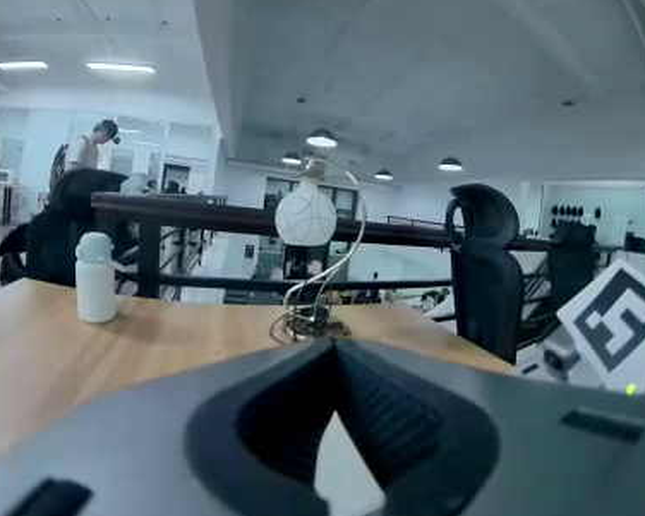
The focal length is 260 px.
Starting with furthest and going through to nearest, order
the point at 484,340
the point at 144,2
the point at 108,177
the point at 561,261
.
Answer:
the point at 144,2 → the point at 561,261 → the point at 108,177 → the point at 484,340

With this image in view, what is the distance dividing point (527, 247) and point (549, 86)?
356.0 centimetres

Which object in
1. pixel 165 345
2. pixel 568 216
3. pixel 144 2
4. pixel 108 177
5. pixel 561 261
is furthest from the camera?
pixel 568 216

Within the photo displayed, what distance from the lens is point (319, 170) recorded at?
55.3 cm

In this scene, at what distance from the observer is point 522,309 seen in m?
0.478

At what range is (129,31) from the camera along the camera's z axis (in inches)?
98.58

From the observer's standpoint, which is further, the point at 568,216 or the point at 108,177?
the point at 568,216

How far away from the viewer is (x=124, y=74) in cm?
325.5

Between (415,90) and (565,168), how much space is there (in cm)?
347.4

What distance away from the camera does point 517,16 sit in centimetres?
158.0

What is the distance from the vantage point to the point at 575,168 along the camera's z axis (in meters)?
3.557

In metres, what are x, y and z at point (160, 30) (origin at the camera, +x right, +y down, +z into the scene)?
(-2.545, -3.300, 2.611)

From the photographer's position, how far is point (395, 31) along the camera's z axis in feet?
7.573

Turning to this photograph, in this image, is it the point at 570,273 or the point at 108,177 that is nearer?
the point at 108,177

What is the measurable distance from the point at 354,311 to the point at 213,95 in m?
2.875

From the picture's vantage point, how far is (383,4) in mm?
1901

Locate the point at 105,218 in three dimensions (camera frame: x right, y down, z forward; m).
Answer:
(-0.642, -0.092, 0.637)

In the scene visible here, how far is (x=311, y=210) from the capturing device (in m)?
0.505

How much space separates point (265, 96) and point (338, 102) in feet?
4.572

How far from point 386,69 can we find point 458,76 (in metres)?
1.117

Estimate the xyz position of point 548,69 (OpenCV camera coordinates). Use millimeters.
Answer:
(3125, -2469, 2203)

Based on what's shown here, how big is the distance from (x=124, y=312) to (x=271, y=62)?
13.288 ft

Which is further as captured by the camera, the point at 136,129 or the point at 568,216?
the point at 568,216
